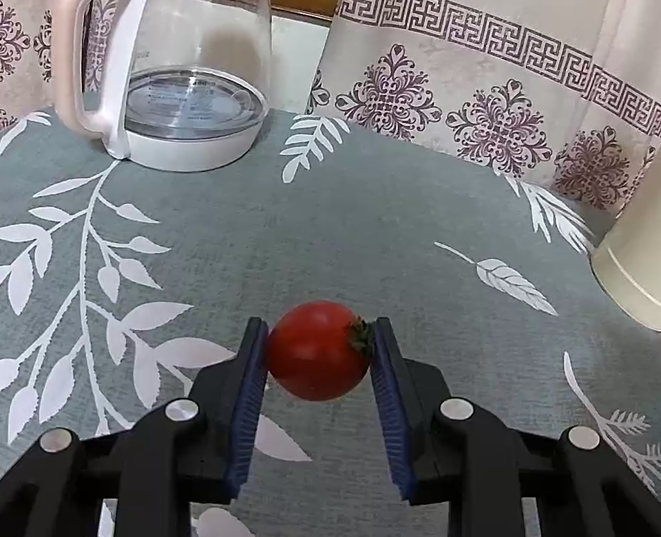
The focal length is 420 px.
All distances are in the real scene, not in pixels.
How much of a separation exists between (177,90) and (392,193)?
0.657 feet

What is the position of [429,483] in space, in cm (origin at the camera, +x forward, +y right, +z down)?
(6.8, 1.8, 3.9)

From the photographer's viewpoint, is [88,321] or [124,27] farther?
[124,27]

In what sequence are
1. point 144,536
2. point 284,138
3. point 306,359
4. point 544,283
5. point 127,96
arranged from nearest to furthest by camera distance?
point 144,536 → point 306,359 → point 127,96 → point 544,283 → point 284,138

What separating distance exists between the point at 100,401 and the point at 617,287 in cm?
42.4

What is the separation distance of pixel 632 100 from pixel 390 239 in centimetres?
45.1

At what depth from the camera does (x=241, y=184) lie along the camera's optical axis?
1.055 feet

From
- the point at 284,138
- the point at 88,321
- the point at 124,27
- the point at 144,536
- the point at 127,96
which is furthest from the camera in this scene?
the point at 284,138

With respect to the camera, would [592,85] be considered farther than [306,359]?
Yes

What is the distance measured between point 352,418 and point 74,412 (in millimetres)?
130

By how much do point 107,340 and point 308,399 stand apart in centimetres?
12.2

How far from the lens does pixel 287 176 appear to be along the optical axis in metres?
0.345

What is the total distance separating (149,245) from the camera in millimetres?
243

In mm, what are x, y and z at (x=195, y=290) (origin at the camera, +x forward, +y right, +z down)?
(229, -75, 13)

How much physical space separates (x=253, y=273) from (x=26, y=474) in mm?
201

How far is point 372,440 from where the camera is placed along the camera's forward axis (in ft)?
0.629

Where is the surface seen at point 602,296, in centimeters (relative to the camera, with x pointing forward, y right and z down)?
(34.6, 25.9, 3.3)

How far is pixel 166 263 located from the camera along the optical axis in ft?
0.777

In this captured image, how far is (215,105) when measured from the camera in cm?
31.7

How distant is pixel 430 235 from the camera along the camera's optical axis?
1.086ft

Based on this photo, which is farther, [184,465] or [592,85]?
[592,85]

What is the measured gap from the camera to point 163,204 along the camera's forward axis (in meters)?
0.277

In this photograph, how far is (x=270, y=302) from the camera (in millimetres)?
239
